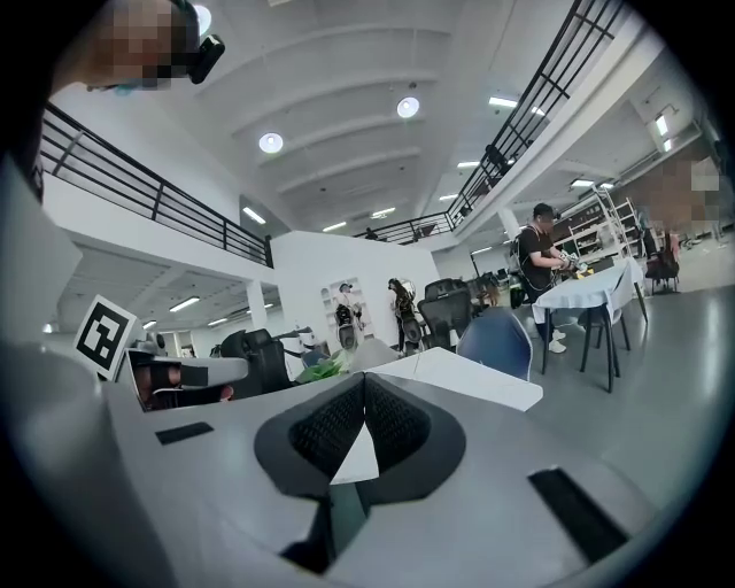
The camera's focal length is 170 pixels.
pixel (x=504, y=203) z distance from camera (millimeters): 2798
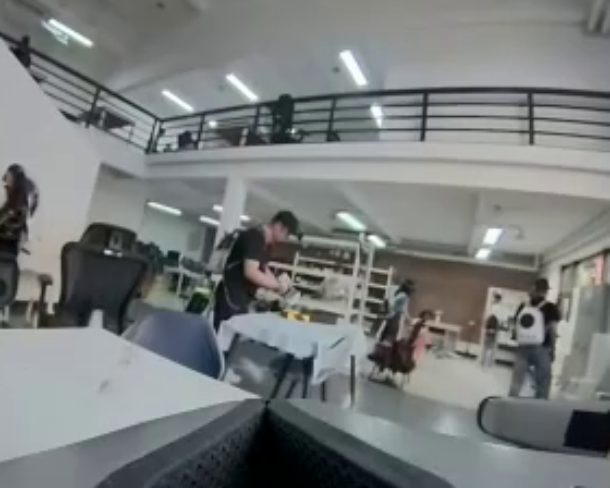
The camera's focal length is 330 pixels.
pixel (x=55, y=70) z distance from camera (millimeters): 4208
